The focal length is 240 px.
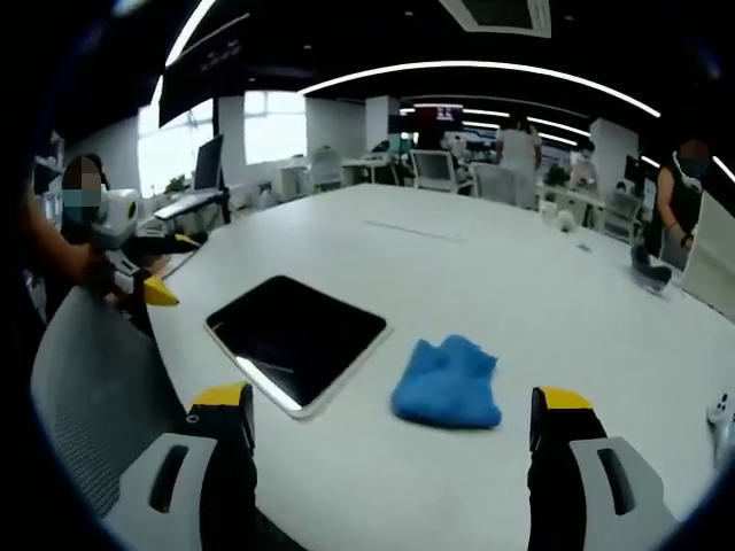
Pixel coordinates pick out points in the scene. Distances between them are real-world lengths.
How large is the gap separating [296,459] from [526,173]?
2.561 meters

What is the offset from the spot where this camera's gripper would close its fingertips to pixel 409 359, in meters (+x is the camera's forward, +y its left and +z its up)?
(0.120, -0.017, -0.029)

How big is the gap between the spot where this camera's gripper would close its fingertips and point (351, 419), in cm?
9.6

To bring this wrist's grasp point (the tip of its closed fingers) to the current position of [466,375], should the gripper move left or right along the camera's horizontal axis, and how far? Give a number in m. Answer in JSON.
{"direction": "right", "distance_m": 0.067}

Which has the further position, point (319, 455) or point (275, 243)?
point (275, 243)

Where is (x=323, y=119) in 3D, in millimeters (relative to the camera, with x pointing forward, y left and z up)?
(5112, 1551, 4175)

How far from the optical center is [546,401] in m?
0.079

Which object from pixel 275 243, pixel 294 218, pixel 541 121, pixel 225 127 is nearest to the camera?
pixel 275 243

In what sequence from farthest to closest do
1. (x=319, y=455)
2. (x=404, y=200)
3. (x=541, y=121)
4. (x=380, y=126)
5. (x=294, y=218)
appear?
(x=380, y=126), (x=541, y=121), (x=404, y=200), (x=294, y=218), (x=319, y=455)

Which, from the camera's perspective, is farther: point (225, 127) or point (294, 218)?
point (225, 127)

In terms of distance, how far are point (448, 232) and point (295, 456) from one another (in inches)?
22.49

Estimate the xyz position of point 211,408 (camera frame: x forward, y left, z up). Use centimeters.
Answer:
(7.2, 7.1, -5.3)

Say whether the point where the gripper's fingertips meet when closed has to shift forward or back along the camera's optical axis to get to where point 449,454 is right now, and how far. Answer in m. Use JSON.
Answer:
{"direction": "forward", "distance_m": 0.027}

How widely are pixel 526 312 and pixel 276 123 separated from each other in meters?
5.911

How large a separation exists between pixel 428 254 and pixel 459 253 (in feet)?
0.226

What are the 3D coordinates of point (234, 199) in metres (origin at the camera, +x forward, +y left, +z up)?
(4.095, 3.053, 1.689)

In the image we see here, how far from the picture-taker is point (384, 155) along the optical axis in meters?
4.404

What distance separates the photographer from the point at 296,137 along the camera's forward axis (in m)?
4.742

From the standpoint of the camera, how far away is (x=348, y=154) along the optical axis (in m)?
6.105

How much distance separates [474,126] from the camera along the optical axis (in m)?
5.057

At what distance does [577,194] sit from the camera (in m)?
2.126

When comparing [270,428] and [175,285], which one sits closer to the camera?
[270,428]

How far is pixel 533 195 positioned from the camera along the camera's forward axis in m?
1.978

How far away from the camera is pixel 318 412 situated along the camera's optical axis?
18.9 centimetres

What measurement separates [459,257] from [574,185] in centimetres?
337.4

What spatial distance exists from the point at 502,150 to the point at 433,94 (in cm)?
440.1

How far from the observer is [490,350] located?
253 millimetres
